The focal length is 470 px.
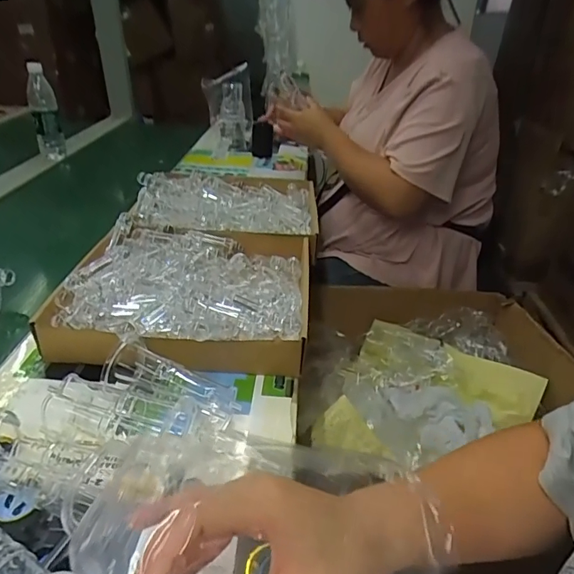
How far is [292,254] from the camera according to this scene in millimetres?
742

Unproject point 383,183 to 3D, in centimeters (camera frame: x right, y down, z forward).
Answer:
(18.3, -19.5, 88.0)

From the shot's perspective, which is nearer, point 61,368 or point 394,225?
point 61,368

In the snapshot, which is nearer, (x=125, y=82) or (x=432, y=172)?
(x=432, y=172)

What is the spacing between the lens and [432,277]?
105.1 centimetres

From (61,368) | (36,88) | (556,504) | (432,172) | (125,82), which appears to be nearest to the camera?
(556,504)

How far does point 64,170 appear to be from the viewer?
128.2 cm

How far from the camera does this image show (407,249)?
1006 mm

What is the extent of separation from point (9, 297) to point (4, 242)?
165 mm

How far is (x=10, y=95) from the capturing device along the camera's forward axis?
67.96 inches

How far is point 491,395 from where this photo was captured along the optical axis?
2.578 feet

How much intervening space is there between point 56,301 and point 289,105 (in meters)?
0.696

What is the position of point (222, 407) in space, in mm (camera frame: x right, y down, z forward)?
(-64, 120, 461)

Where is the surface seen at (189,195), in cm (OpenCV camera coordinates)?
(-18.0, -16.9, 86.1)

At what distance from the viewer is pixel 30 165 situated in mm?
1239

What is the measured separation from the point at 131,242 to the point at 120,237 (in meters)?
0.019

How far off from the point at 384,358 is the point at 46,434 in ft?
2.077

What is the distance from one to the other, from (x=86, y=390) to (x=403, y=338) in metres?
0.565

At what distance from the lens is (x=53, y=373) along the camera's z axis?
1.768 feet

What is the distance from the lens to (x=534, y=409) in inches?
29.69

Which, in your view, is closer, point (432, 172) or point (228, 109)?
point (432, 172)

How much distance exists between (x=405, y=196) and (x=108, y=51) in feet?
4.295

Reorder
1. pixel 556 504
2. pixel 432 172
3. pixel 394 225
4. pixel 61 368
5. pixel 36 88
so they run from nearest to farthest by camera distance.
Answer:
pixel 556 504, pixel 61 368, pixel 432 172, pixel 394 225, pixel 36 88
